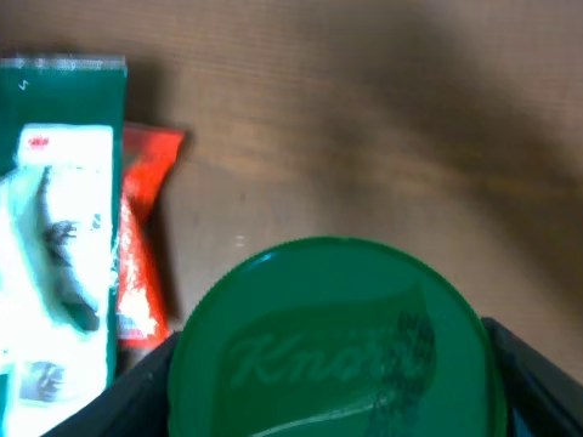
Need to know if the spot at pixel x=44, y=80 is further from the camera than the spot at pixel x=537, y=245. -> No
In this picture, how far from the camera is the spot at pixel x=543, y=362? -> 0.065 m
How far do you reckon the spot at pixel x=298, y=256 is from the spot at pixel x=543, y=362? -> 0.048 m
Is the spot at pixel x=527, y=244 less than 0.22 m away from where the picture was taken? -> No
